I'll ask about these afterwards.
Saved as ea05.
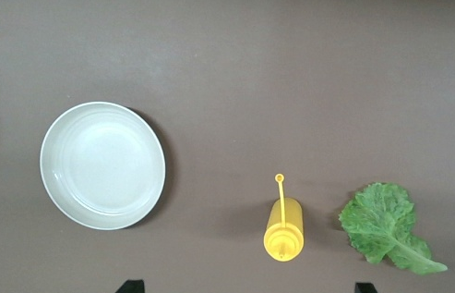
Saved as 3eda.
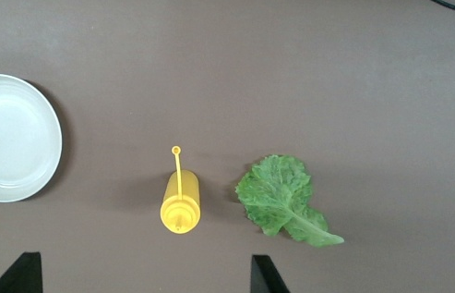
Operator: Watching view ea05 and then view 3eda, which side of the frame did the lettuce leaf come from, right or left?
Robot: right
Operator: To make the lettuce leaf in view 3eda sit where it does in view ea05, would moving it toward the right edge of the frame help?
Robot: yes
